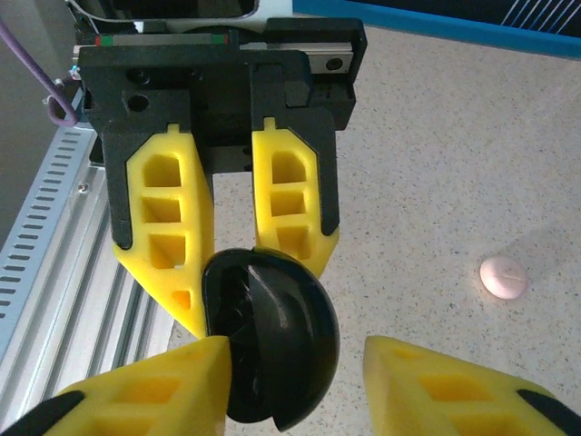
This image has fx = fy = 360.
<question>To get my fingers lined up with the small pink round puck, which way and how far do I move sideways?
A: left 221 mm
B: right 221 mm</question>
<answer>B</answer>
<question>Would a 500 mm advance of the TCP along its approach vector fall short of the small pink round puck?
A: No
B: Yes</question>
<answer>A</answer>
